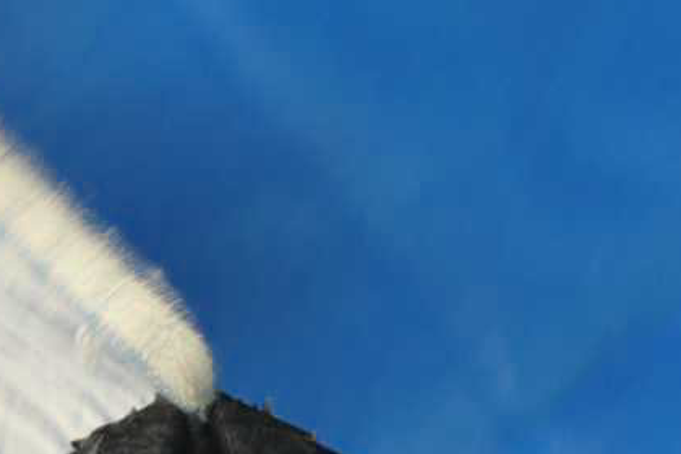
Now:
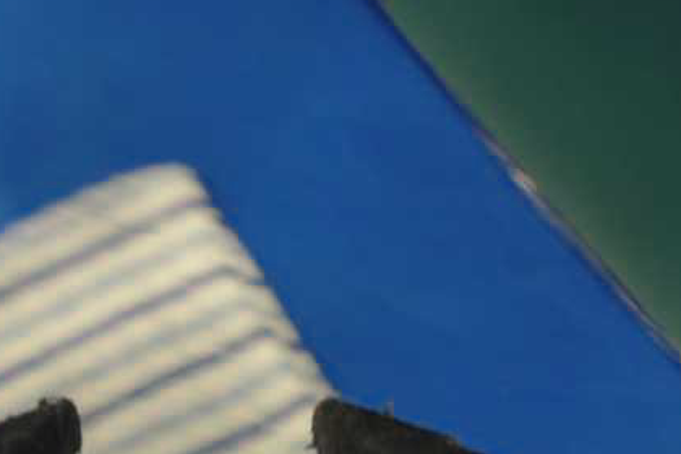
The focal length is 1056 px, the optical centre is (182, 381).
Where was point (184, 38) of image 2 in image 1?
out of view
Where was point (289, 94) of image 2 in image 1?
out of view
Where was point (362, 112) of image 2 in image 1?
out of view
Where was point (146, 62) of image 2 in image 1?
out of view
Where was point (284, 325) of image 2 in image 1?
out of view
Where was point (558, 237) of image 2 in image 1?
out of view
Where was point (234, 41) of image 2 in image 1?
out of view
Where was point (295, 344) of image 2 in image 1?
out of view
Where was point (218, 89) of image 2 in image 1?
out of view
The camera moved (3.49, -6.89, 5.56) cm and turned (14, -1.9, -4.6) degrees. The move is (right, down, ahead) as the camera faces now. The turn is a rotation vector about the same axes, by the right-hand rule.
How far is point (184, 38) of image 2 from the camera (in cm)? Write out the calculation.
Match in image 1: out of view, so can't triangulate
Depth: about 38.6 cm
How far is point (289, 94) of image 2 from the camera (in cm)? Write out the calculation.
Match in image 1: out of view, so can't triangulate
Depth: about 37.5 cm
